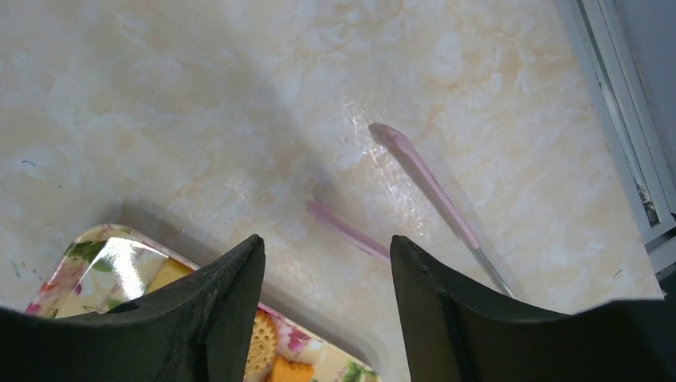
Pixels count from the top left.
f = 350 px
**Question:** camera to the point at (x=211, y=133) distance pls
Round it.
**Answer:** 0.20 meters from the camera.

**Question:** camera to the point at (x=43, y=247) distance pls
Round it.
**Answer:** 0.20 meters from the camera.

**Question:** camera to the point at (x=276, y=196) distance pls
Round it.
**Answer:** 0.21 meters from the camera.

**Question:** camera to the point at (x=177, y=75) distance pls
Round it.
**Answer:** 0.19 meters from the camera.

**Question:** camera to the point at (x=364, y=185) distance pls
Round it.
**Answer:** 0.21 meters from the camera.

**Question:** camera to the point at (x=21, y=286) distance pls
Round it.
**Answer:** 0.20 meters from the camera.

